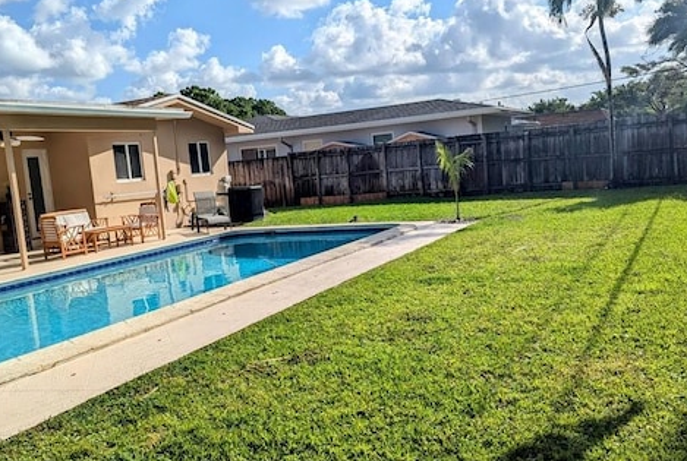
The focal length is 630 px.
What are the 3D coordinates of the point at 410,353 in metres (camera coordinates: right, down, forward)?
(0.54, 0.98, 4.94)

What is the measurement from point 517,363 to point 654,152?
1576 cm

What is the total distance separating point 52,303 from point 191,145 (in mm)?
9849

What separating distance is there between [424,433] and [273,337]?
97.9 inches

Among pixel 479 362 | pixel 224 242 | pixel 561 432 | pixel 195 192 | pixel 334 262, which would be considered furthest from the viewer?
pixel 195 192

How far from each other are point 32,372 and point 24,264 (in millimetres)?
7002

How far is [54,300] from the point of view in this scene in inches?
401

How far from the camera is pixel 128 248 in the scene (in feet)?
46.1

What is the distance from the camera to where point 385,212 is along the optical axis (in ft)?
56.0

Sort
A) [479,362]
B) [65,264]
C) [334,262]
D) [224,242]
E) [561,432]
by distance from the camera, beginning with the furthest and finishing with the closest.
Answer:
[224,242]
[65,264]
[334,262]
[479,362]
[561,432]

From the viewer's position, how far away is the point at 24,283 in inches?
426

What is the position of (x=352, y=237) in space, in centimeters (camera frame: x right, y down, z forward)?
(21, 18, 1452)

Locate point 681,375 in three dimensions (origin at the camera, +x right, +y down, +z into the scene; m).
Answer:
(2.21, 0.95, 4.01)

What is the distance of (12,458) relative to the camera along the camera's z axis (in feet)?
11.9

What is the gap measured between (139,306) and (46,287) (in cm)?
292

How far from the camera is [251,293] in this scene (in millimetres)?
8077

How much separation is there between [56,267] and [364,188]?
1208 cm

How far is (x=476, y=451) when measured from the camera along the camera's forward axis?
3.26 m

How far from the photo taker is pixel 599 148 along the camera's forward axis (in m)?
18.7

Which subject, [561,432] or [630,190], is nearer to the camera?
[561,432]

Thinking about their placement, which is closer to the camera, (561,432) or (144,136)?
(561,432)

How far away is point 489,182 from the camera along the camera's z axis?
2021 cm

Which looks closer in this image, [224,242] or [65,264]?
[65,264]
